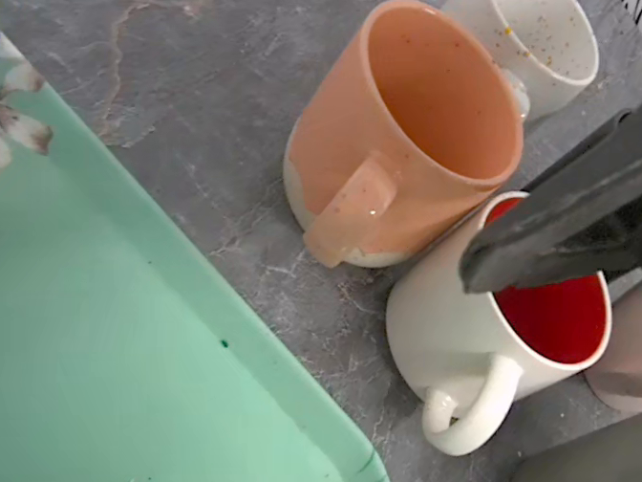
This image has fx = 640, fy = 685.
Query: An arm moving in from the image's left side grabs the first object it reaches horizontally. Which is it, the orange mug at <402, 149> or the grey mug at <600, 480>?
Result: the orange mug
Query: Suppose each object is pasted where the other one was. Is the orange mug at <402, 149> now to the right or left of the grey mug at <600, 480>?
Result: right
Query: Using screen coordinates where y increases downward, is the dy needed to move a cursor from the orange mug at <402, 149> to the grey mug at <600, 480> negative or positive?
Result: positive
